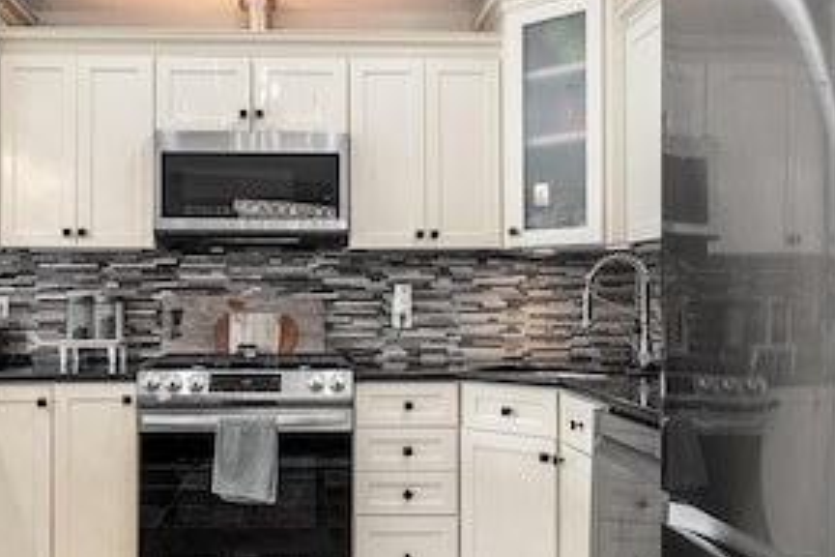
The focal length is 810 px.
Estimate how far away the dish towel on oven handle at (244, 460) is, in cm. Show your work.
Opposite edges: (244, 414), (244, 505)
Physical size: about 31.6 cm
Size in pixels = 505 - 414 = 91 px
Distance from the camera = focal length * physical size / size in pixels = 810 * 31.6 / 91 = 281.3 cm
